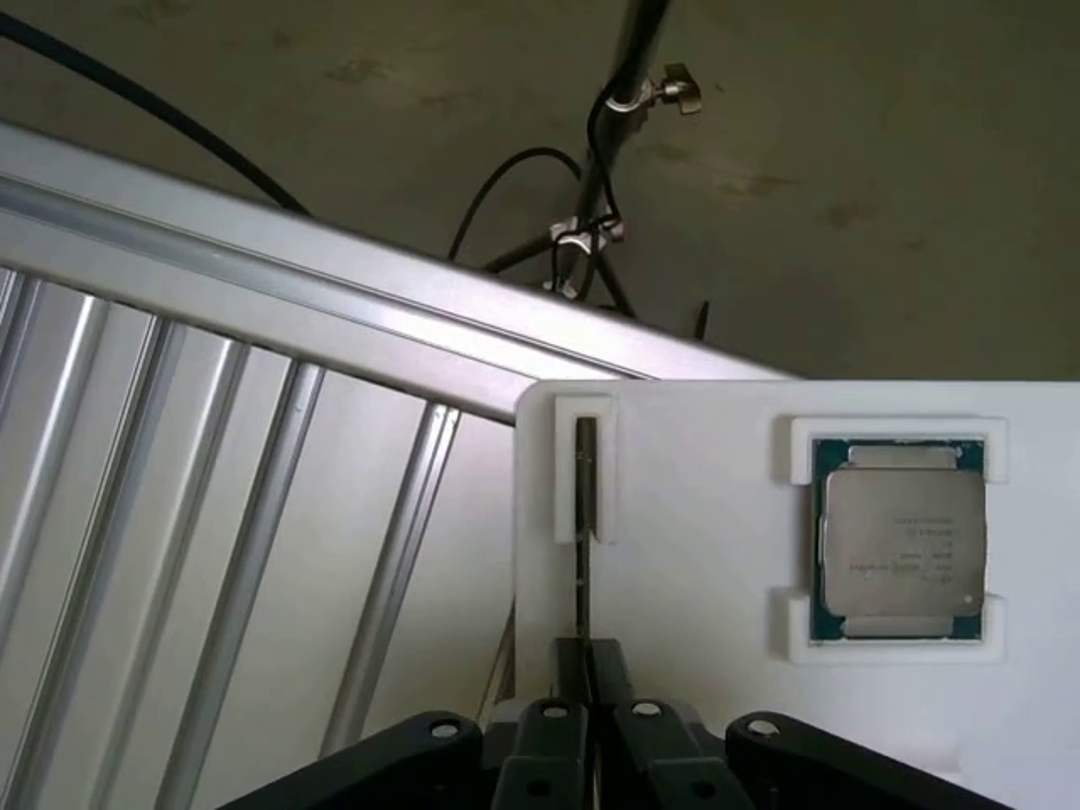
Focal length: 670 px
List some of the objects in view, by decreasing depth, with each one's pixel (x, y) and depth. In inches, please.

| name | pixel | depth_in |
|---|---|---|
| black metal tripod | [630, 93] | 13.9 |
| white plastic tray | [701, 559] | 7.1 |
| silver CPU chip | [901, 544] | 6.7 |

